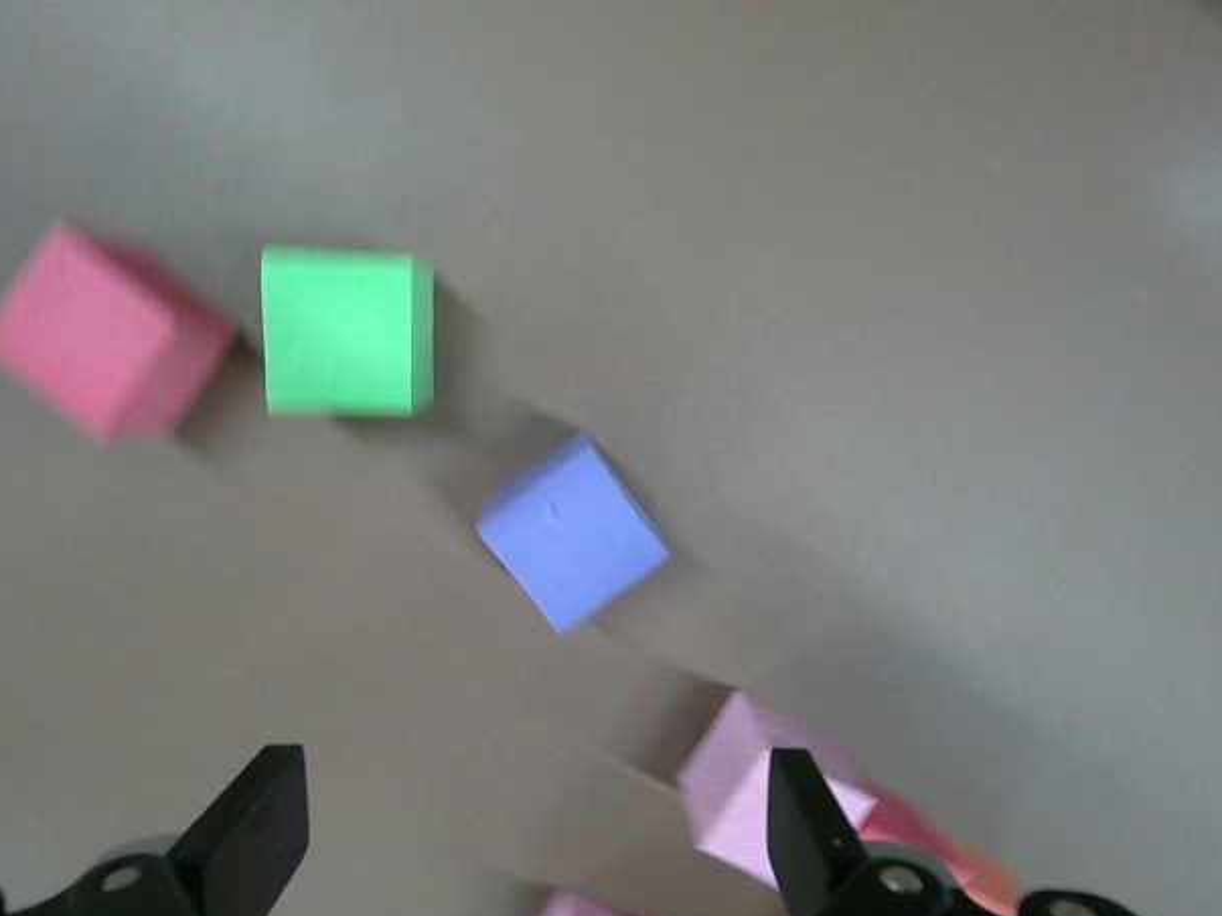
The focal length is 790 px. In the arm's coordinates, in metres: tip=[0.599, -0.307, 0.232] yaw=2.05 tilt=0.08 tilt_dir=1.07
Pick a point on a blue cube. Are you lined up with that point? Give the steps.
Blue cube: at (568, 531)
Spot straight below the gripper: (544, 578)
Error right in the picture ≈ 0.011 m
Error up in the picture ≈ 0.020 m
Picture right, in the arm's axes = (cos(yaw), sin(yaw)) = (cos(2.05), sin(2.05)) = (-0.461, 0.887)
Picture up, in the arm's axes = (-sin(yaw), cos(yaw)) = (-0.887, -0.461)
Move = error right · picture right + error up · picture up = 0.011 · (-0.461, 0.887) + 0.020 · (-0.887, -0.461) = (-0.023, 0.001) m
New position = tip + move = (0.599, -0.307) + (-0.023, 0.001) = (0.576, -0.306) m
Length of the move = √((-0.023)² + 0.001²) = 0.023 m
Lined up (within 0.02 m)? 0.023 ≥ 0.02, so no
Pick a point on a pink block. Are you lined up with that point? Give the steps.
Pink block: at (96, 325)
Spot straight below the gripper: (544, 578)
Error right in the picture ≈ -0.178 m
Error up in the picture ≈ 0.108 m
Picture right, in the arm's axes = (cos(yaw), sin(yaw)) = (cos(2.05), sin(2.05)) = (-0.461, 0.887)
Picture up, in the arm's axes = (-sin(yaw), cos(yaw)) = (-0.887, -0.461)
Move = error right · picture right + error up · picture up = -0.178 · (-0.461, 0.887) + 0.108 · (-0.887, -0.461) = (-0.014, -0.208) m
New position = tip + move = (0.599, -0.307) + (-0.014, -0.208) = (0.585, -0.515) m
Length of the move = √((-0.014)² + (-0.208)²) = 0.208 m
Lined up (within 0.02 m)? 0.208 ≥ 0.02, so no
